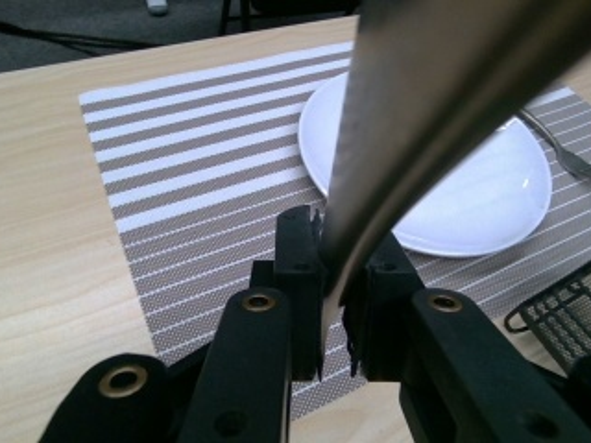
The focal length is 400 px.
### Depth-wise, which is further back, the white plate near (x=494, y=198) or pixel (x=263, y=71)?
Pixel (x=263, y=71)

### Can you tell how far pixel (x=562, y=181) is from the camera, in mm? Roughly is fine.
334 millimetres

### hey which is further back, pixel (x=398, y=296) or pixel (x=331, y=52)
Pixel (x=331, y=52)

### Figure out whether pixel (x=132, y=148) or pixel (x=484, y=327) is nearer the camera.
Pixel (x=484, y=327)

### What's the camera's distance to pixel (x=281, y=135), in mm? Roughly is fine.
333 millimetres

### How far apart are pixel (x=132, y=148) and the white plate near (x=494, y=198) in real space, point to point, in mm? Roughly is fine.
283 millimetres

